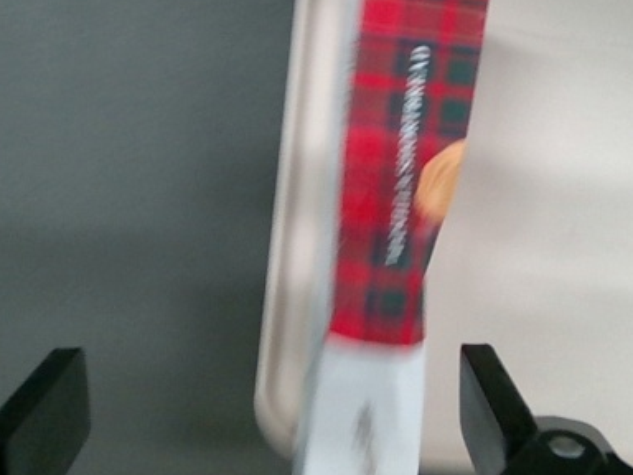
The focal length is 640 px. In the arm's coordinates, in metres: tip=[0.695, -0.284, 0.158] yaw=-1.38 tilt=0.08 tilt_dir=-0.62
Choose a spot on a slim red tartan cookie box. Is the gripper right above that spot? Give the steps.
Slim red tartan cookie box: pixel (419, 25)
Going straight down, the gripper lands at: (272, 217)
Offset right in the image ≈ 0.047 m
Offset up in the image ≈ 0.085 m
Image right, in the arm's axes = (cos(yaw), sin(yaw)) = (cos(-1.38), sin(-1.38)) = (0.190, -0.982)
Image up, in the arm's axes = (-sin(yaw), cos(yaw)) = (0.982, 0.190)
Move = offset right * image right + offset up * image up = 0.047 * (0.190, -0.982) + 0.085 * (0.982, 0.190) = (0.092, -0.030) m
Goal = tip + move = (0.695, -0.284) + (0.092, -0.030) = (0.787, -0.314) m
Length of the move = sqrt(0.092^2 + (-0.030)^2) = 0.097 m
Lined up (within 0.02 m)? 0.097 >= 0.02, so no
